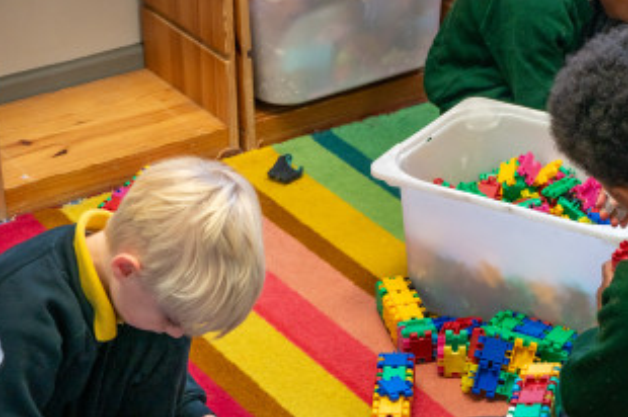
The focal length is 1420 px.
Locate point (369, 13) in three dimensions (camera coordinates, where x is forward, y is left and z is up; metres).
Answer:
(2.67, -0.10, 0.36)

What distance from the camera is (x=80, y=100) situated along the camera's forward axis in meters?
2.78

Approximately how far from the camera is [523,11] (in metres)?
2.19

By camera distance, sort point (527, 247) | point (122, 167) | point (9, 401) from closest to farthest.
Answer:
1. point (9, 401)
2. point (527, 247)
3. point (122, 167)

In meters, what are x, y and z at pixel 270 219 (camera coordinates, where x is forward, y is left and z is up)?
(2.47, 0.07, -0.02)

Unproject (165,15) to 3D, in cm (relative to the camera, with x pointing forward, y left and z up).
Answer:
(279, 29, 37)

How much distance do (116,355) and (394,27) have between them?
1.28 m

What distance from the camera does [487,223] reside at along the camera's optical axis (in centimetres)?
205

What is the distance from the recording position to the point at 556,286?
206 centimetres

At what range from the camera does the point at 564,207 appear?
83.0 inches

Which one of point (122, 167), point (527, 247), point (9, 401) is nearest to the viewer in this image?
point (9, 401)

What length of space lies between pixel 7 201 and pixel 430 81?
29.4 inches

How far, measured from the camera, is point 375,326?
86.7 inches

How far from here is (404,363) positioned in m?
2.03

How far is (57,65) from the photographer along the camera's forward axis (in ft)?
9.20

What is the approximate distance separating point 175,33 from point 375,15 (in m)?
0.39

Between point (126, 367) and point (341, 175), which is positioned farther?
point (341, 175)

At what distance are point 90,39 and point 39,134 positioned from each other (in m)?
0.26

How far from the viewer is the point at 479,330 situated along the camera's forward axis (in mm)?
2063

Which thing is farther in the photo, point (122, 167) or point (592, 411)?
point (122, 167)

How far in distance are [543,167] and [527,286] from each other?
0.22m

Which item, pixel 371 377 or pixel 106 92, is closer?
pixel 371 377

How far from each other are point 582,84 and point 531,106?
0.76m
